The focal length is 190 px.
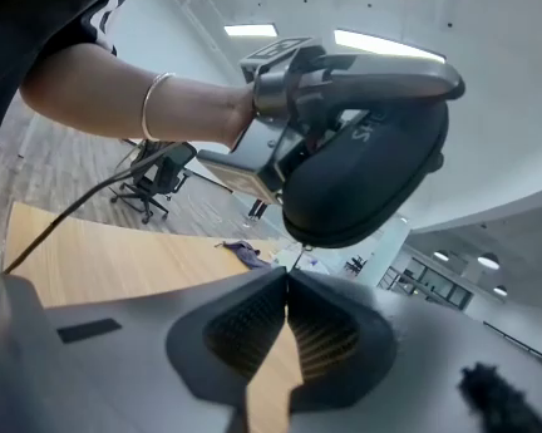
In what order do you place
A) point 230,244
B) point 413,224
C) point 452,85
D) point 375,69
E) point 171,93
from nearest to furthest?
point 452,85, point 375,69, point 171,93, point 230,244, point 413,224

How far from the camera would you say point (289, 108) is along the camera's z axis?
10.2 centimetres

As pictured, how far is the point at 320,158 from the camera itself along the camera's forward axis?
98 mm

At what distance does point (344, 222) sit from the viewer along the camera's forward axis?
93 millimetres

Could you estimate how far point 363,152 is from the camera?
0.281ft

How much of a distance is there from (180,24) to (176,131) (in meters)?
4.320

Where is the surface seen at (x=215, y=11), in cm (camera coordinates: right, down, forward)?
(-109.2, -339.1, 202.6)

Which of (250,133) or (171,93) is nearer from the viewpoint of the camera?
(250,133)

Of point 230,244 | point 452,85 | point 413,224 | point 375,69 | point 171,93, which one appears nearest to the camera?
point 452,85

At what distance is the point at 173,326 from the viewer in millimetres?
44

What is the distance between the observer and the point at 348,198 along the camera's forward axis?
0.090 metres

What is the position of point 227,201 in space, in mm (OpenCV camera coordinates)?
(-943, -310, 4100)

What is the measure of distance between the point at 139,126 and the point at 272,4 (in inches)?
113.42

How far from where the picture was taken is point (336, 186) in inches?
3.59

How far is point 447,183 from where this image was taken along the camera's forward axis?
2522 mm

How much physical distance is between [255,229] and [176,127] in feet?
11.651

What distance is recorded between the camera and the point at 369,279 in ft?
12.294

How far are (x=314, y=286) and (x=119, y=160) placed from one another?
305.7 centimetres

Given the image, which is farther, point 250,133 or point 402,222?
point 402,222

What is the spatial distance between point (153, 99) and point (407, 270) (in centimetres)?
611.5

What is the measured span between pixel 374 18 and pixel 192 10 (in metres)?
3.305

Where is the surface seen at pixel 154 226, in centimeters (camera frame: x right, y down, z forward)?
(-111.3, 13.2, 172.5)
